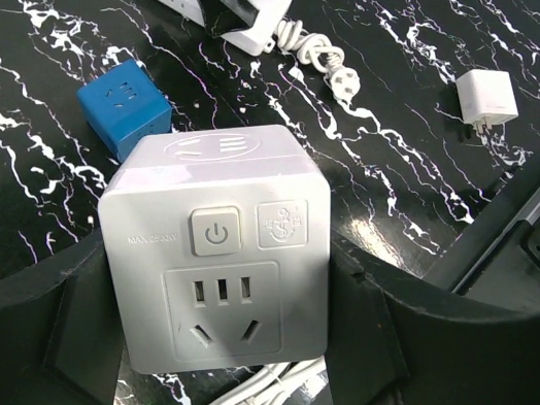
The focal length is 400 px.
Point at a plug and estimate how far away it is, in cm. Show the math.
Position in the image: (486, 95)
Edge pixels: (480, 69), (492, 124)
Apparent size = sqrt((492 - 480)**2 + (124 - 69)**2) = 56 px
True size ~ 6.7 cm
Depth = focal length * true size / apparent size = 400 * 6.7 / 56 = 47.9 cm
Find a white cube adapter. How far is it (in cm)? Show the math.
Position in the image: (215, 215)
Edge pixels: (108, 258), (329, 239)
Apparent size = sqrt((329 - 108)**2 + (258 - 239)**2) = 222 px
True size ~ 5.7 cm
Depth = focal length * true size / apparent size = 400 * 5.7 / 222 = 10.3 cm
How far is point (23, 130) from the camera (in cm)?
37.8
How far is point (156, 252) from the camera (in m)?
0.103
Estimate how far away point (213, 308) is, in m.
0.108
